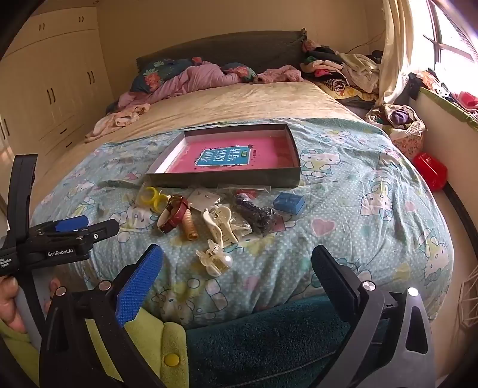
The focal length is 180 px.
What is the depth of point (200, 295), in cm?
21.6
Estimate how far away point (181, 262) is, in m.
0.241
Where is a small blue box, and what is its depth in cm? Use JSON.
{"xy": [287, 202], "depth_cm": 26.9}
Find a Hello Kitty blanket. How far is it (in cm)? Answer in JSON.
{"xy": [370, 208], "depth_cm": 25.1}
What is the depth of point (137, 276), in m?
0.079
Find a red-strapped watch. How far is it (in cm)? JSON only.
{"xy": [181, 203], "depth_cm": 29.2}
